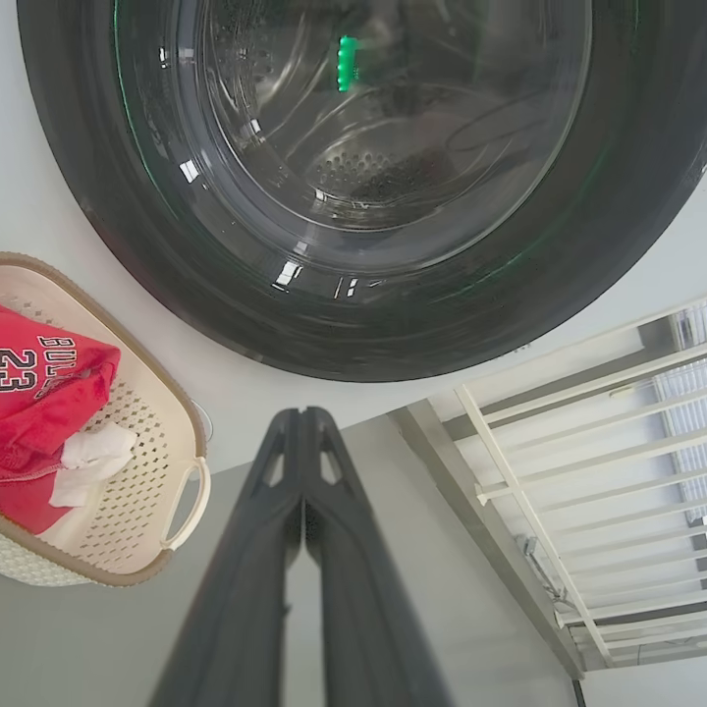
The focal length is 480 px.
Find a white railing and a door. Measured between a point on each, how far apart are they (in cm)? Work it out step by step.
White railing: pixel (616, 411), depth ≈ 154.4 cm
Door: pixel (635, 195), depth ≈ 33.6 cm
Gap in the image plane ≈ 85.9 cm
Depth gap = 154.4 - 33.6 = 120.8 cm
Straight-line distance = √(gap in the image plane² + depth gap²) = √(85.9² + 120.8²) = 148.2 cm
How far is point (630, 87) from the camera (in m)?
0.314
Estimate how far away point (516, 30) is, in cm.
33.1
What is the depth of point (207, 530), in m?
0.703
